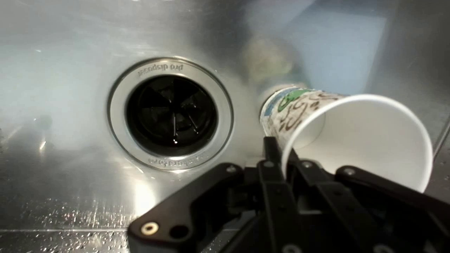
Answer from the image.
Input: Can you estimate how wide the sink drain at (117, 119) actually is? (in centimeters)
Output: roughly 11.9 centimetres
